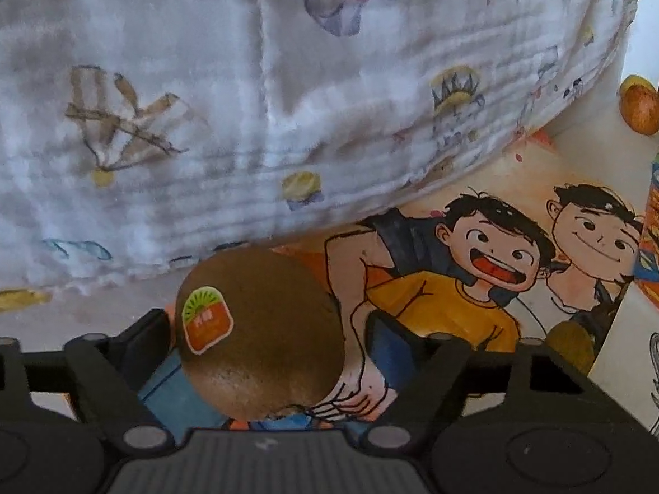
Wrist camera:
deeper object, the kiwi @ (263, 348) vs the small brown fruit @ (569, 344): the small brown fruit
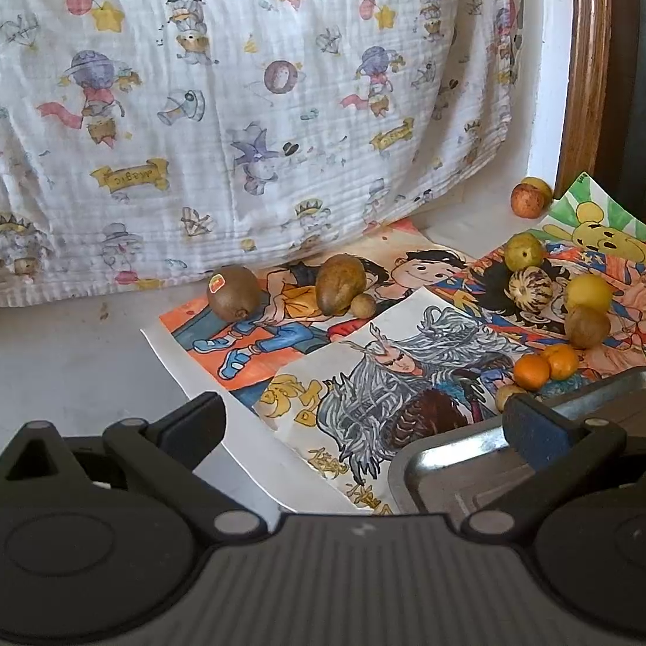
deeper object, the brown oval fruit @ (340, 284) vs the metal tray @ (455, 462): the brown oval fruit
